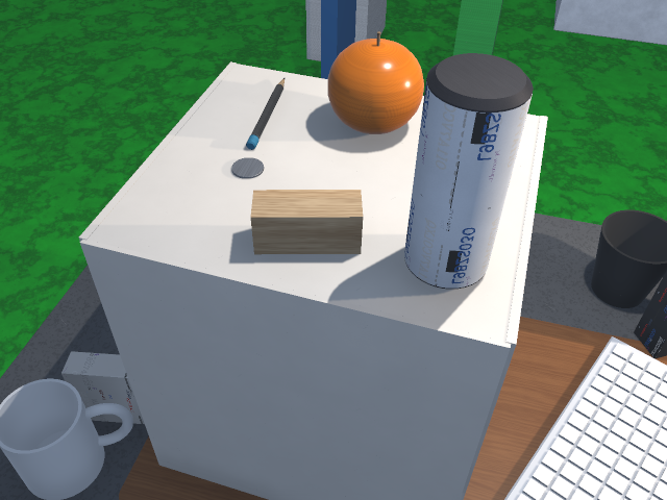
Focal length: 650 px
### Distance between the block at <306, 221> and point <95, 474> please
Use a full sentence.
The direct distance between the block at <306, 221> and point <95, 474> works out to 0.386 m.

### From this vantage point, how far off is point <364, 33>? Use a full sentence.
The z-distance from the camera to point <364, 33> is 2.501 m.

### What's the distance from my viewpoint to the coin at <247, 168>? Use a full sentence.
By my estimate, the coin at <247, 168> is 0.485 m from the camera.

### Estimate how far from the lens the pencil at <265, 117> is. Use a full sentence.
The z-distance from the camera to the pencil at <265, 117> is 0.524 m.

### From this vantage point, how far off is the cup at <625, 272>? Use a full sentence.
The camera is separated from the cup at <625, 272> by 0.745 m.

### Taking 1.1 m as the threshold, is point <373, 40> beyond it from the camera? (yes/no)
No

